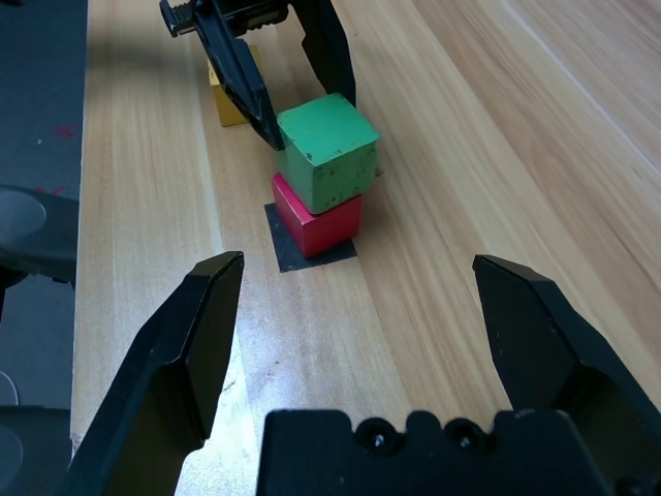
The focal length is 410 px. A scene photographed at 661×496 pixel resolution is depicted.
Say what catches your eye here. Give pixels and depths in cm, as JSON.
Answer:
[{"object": "small matte red cube", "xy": [315, 225], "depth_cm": 23.1}]

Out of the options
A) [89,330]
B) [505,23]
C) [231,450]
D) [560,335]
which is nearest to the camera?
[560,335]

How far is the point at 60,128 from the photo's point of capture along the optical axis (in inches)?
56.65

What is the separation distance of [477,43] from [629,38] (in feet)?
0.452

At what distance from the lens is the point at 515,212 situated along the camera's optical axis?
0.272m

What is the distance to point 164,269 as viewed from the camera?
25.3 cm

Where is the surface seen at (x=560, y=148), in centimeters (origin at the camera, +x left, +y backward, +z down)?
(-17.5, -30.3, -7.4)

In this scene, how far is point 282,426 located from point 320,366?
16.3 centimetres

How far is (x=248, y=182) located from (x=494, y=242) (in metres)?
0.170

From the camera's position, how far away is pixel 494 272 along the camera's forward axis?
4.62 inches

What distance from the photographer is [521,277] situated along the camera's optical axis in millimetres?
104

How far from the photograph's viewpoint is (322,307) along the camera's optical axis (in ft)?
0.782

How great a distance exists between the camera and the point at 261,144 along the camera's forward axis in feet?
1.017

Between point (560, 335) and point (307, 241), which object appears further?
point (307, 241)

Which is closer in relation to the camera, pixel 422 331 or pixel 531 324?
pixel 531 324

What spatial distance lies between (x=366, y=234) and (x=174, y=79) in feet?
0.745

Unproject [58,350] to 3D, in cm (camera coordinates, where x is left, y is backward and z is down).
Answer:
(66.6, -101.1, 25.7)

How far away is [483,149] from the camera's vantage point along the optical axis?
0.304 m
